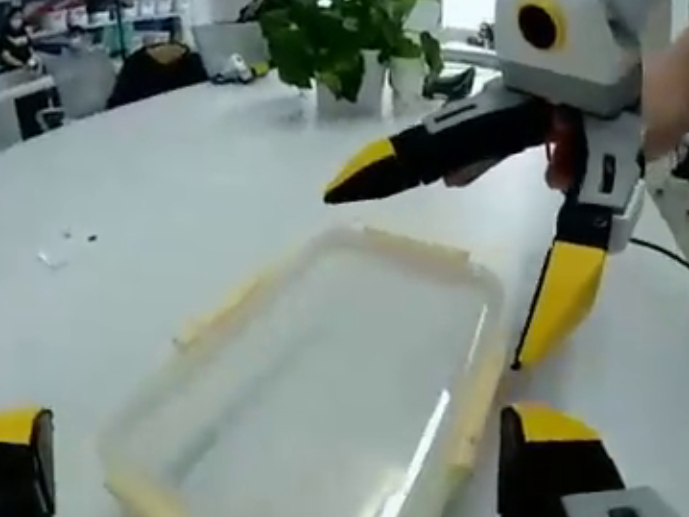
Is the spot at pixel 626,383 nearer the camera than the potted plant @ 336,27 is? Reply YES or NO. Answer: YES
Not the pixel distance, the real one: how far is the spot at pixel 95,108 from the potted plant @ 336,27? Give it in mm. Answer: 2141 mm or so.
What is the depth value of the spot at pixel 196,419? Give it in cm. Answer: It's 19.8 cm away.
